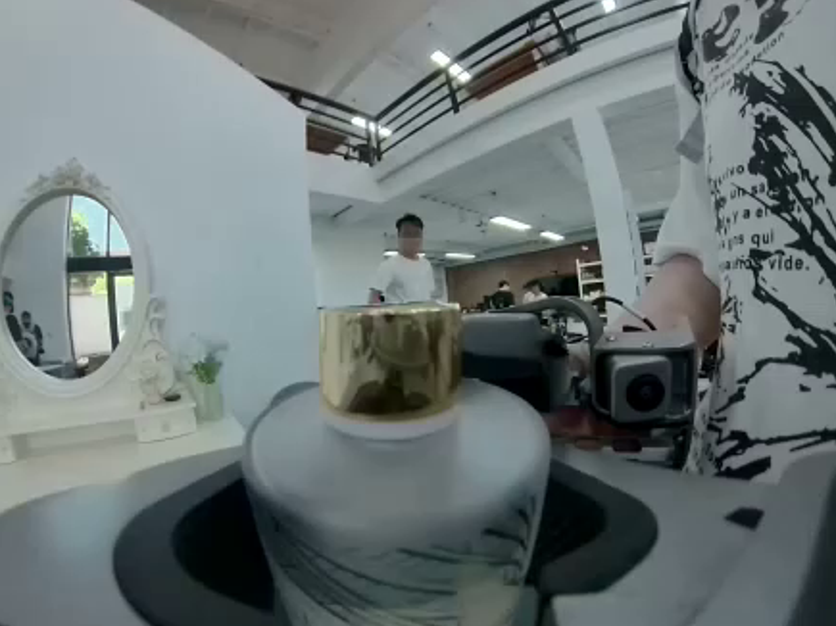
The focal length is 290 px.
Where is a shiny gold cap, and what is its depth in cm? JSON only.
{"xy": [389, 361], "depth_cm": 7.8}
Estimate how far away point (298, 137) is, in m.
1.24
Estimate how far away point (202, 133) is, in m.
0.91
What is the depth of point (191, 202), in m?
0.88
